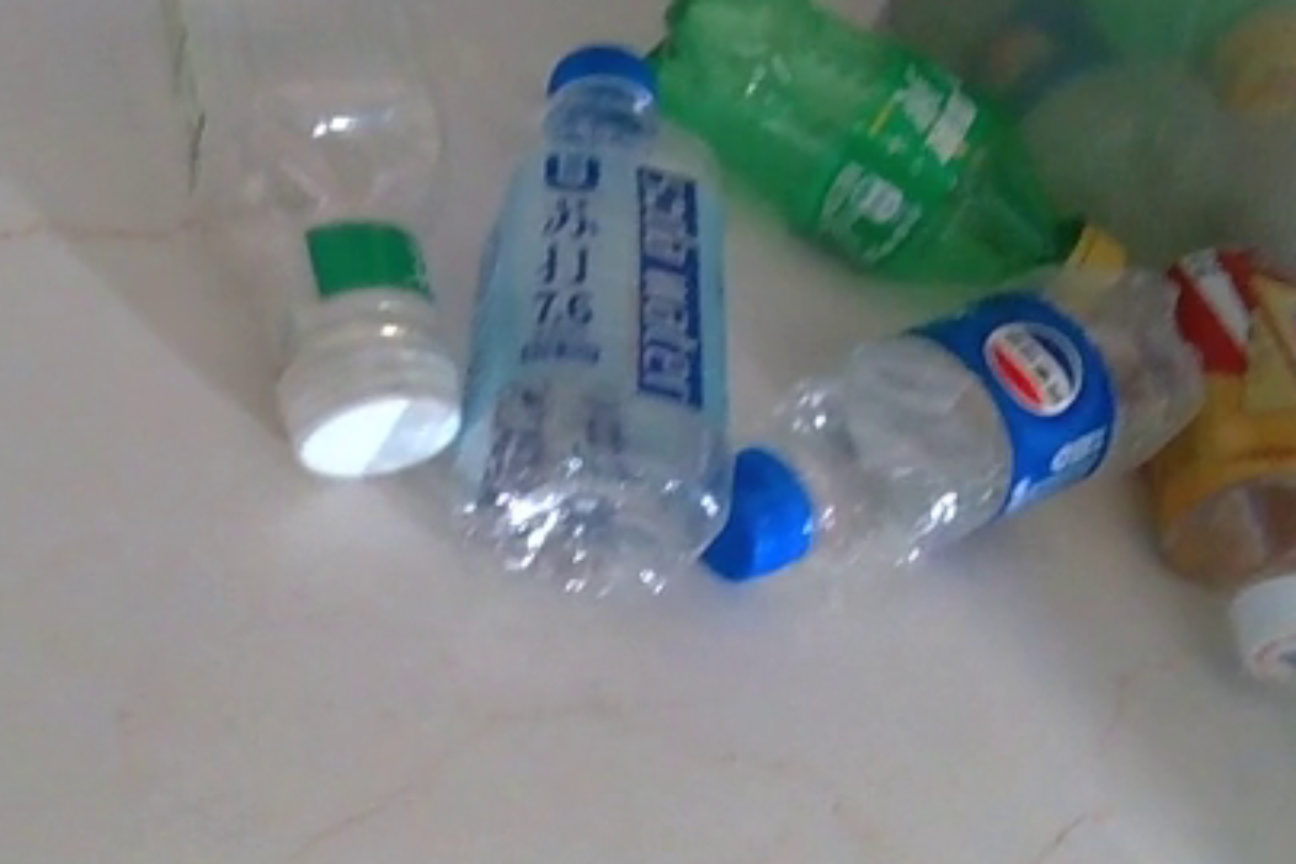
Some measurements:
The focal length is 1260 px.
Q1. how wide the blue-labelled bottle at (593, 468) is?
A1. 0.057 m

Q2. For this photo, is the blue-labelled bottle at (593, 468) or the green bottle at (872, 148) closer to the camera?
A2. The blue-labelled bottle

